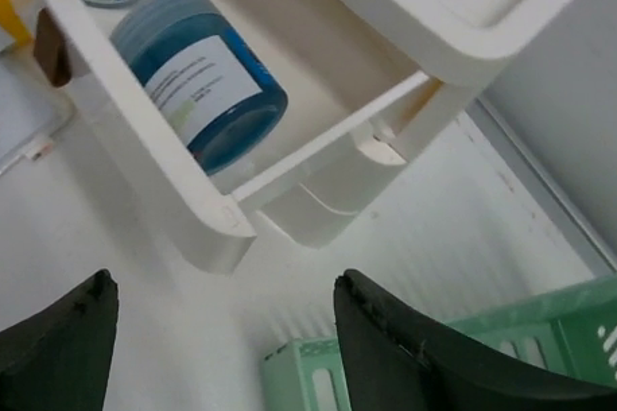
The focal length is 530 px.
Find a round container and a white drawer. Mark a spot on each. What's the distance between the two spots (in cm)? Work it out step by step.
Round container: pixel (190, 61), depth: about 23.1 cm
White drawer: pixel (349, 85), depth: about 30.8 cm
Difference across the image: about 8.7 cm
Depth difference = 30.8 - 23.1 = 7.7 cm
Distance = sqrt(difference across the image^2 + depth difference^2) = sqrt(8.7^2 + 7.7^2) = 11.6 cm
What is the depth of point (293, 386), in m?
0.328
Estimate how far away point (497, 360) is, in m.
0.084
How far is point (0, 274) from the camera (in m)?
0.392
